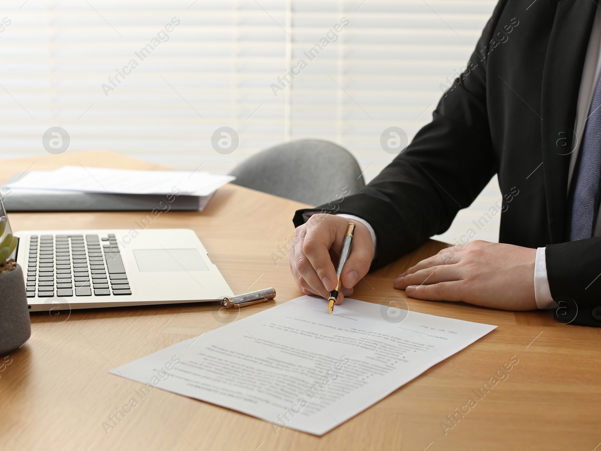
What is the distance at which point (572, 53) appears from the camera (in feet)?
3.52

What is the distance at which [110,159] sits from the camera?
2.03 meters

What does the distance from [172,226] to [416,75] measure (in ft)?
5.91

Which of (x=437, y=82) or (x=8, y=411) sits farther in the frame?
(x=437, y=82)

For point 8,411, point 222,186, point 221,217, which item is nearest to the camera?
point 8,411

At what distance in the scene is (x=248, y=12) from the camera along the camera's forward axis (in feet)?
8.81

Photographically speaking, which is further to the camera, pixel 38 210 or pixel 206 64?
pixel 206 64

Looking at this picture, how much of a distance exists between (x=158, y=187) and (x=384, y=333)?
3.20 ft

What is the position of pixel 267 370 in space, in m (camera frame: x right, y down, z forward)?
(-0.04, 0.16, 0.62)

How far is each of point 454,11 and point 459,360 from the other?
2340mm

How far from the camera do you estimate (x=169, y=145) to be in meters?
2.84

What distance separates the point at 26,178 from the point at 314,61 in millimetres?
1548

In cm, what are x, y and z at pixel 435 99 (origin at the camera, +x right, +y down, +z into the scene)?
(67, -63, 270)

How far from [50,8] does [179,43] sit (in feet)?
2.12

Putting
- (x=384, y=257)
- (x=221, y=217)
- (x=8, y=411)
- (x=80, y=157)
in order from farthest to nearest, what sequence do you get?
(x=80, y=157) → (x=221, y=217) → (x=384, y=257) → (x=8, y=411)

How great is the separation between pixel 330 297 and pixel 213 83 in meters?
2.18

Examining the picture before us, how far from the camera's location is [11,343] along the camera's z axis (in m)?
0.65

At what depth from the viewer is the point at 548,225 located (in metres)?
1.12

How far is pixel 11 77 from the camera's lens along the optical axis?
110 inches

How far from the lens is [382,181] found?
3.81ft

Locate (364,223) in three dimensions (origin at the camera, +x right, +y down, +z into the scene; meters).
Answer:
(0.12, 0.00, 0.99)

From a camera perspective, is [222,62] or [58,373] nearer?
[58,373]

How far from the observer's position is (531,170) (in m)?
1.17
